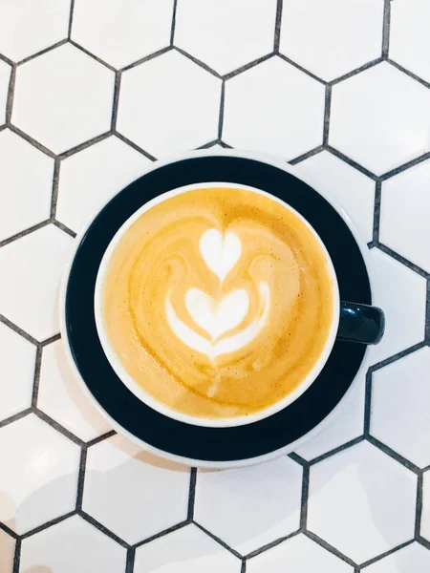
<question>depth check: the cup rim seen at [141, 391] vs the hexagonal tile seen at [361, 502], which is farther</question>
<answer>The farther one is the hexagonal tile.</answer>
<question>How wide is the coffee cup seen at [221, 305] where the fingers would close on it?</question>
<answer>Roughly 10.2 centimeters.</answer>
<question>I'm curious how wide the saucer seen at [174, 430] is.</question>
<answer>Around 13.5 centimeters, I'd say.</answer>
